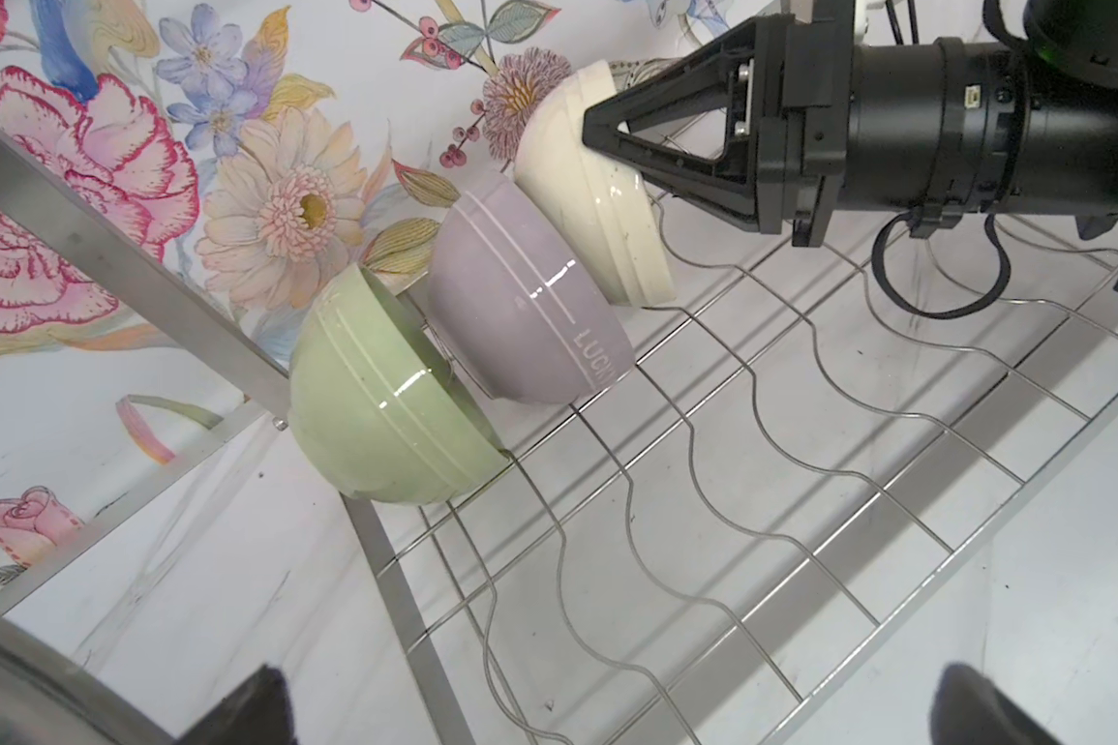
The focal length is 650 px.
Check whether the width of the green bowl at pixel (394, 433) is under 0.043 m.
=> No
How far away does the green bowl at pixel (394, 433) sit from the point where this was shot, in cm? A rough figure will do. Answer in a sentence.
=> In this image, the depth of the green bowl at pixel (394, 433) is roughly 26 cm.
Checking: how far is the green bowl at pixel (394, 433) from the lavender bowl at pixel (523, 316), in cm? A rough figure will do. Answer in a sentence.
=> From the green bowl at pixel (394, 433) to the lavender bowl at pixel (523, 316) it is 7 cm.
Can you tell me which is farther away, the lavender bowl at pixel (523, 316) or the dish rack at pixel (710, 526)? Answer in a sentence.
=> Between the lavender bowl at pixel (523, 316) and the dish rack at pixel (710, 526), the more distant from the lens is the dish rack.
